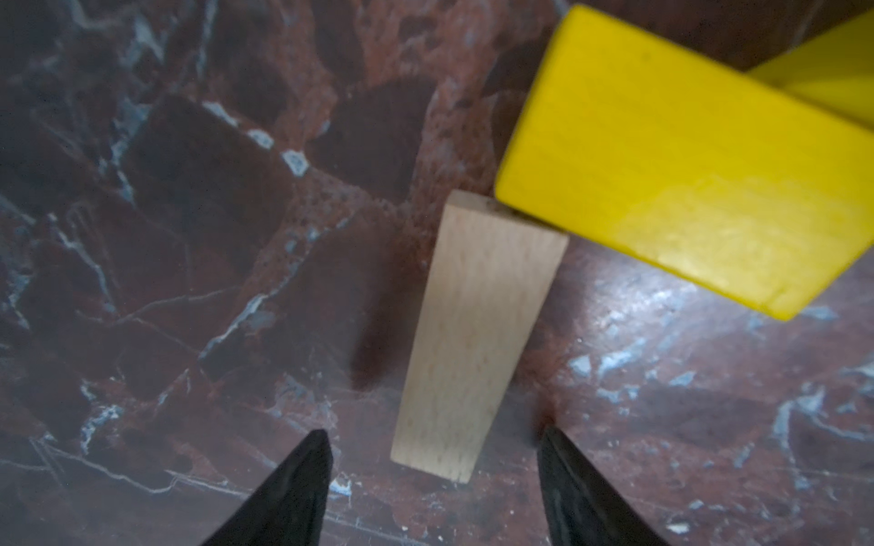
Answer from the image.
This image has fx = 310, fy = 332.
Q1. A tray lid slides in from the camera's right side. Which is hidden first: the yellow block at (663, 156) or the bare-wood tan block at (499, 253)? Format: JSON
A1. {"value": "the yellow block"}

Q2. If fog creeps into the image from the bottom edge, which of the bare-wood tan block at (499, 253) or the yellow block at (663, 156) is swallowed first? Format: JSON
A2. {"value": "the bare-wood tan block"}

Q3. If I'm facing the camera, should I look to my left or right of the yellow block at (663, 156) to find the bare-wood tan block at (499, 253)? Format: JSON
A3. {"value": "right"}

